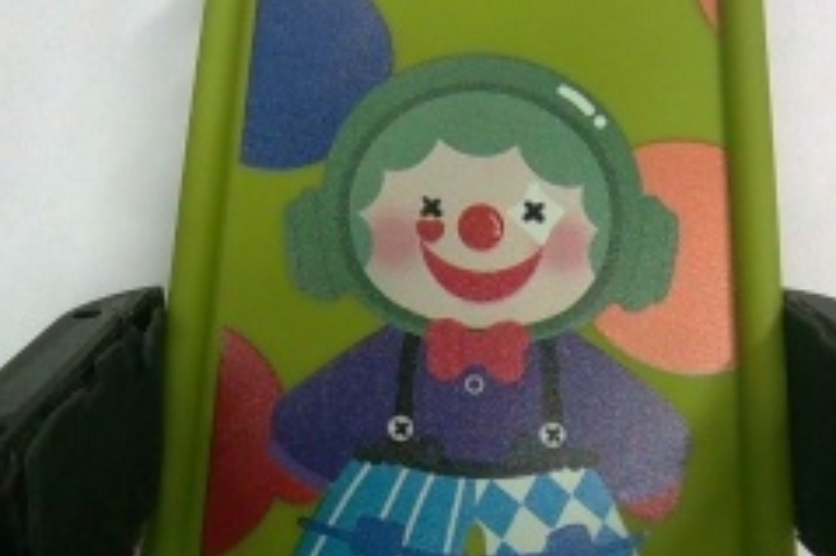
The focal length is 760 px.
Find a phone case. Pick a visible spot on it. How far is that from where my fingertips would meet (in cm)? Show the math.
Where the fingertips would meet: at (456, 359), depth ≈ 11.4 cm
Phone case: at (470, 533), depth ≈ 8.1 cm
Forward = object depth − fingertip depth = 8.1 − 11.4 = -3.3 cm
Right of the fingertips ≈ -0.1 cm
Down from the fingertips ≈ 1.7 cm
Distance = √(forward² + right² + down²) = √((-3.3)² + (-0.1)² + 1.7²) = 3.7 cm
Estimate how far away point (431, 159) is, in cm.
9.1
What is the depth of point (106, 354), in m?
0.076
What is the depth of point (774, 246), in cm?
8.7
